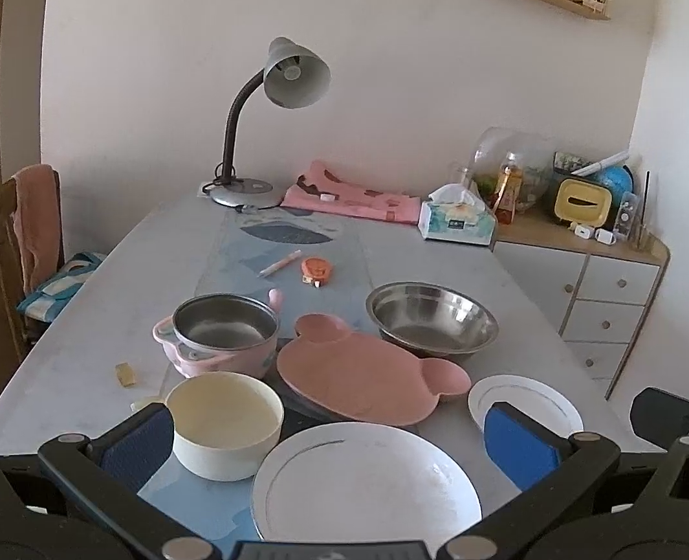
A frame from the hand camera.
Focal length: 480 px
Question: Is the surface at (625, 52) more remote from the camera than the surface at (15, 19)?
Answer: No

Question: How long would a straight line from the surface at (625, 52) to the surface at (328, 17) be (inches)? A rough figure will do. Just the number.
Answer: 37

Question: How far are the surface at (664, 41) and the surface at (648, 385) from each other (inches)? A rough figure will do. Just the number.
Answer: 43

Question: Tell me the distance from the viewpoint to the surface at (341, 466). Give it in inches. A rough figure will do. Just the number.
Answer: 17

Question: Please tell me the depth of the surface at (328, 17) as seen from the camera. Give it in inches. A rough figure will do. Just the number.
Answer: 46

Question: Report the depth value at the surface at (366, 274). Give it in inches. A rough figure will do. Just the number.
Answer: 35

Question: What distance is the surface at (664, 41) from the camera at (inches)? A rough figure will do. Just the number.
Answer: 45

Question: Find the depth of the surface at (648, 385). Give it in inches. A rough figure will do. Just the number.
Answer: 49

